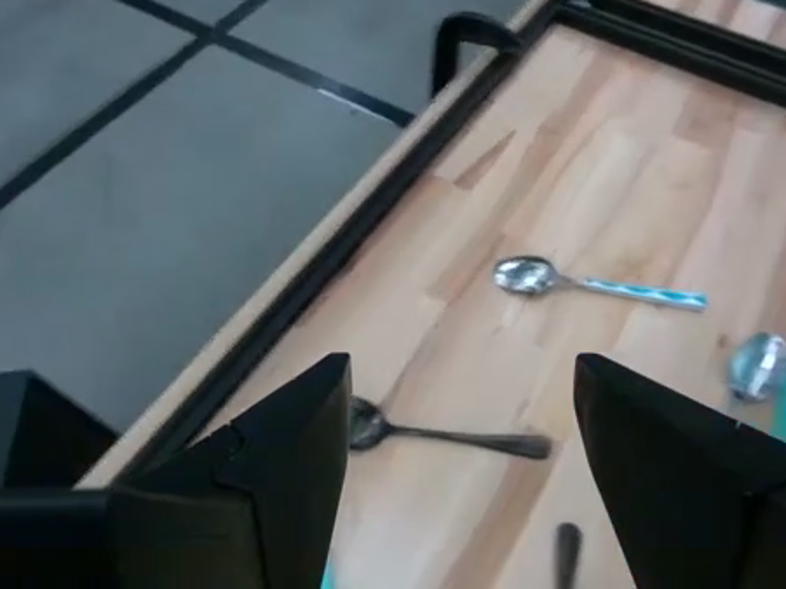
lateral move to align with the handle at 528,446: 7.3 cm to the right
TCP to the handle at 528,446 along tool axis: 24.4 cm
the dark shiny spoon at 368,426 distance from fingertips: 30.3 cm
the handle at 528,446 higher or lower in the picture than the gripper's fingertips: lower
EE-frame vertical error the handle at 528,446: 19.5 cm down
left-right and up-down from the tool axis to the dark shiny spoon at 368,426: 4.2 cm to the left; 17.7 cm down
